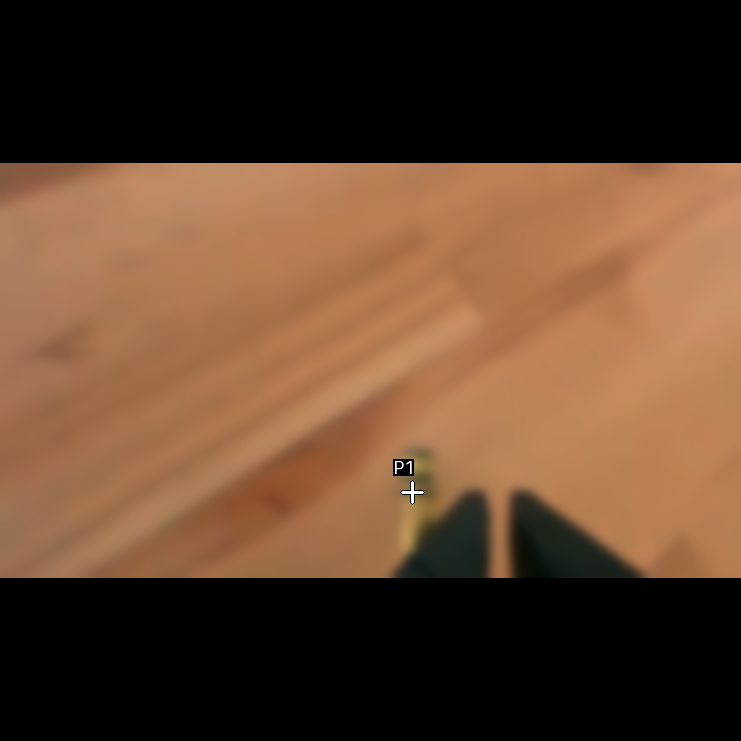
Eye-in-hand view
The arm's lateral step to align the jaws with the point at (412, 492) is 2.2 centimeters left.
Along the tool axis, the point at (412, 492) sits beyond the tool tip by 4.5 centimeters.
